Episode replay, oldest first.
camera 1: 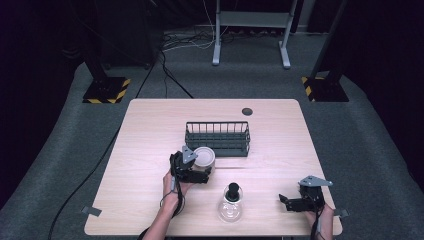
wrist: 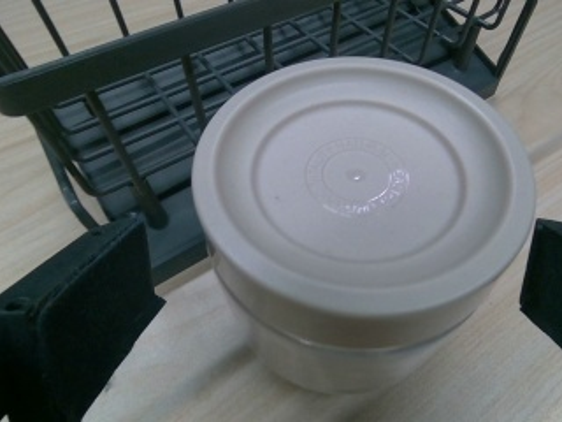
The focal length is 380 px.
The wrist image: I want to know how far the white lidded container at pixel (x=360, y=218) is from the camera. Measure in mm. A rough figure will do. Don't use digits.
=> Eighty-seven millimetres
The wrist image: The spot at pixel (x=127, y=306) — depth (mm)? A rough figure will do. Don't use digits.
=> Eighty-two millimetres
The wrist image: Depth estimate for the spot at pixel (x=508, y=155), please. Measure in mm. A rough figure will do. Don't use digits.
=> Eighty-eight millimetres
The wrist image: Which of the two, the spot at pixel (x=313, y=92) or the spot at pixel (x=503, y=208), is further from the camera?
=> The spot at pixel (x=313, y=92)
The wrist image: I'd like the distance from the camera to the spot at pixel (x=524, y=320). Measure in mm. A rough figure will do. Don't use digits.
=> One hundred fifty-one millimetres
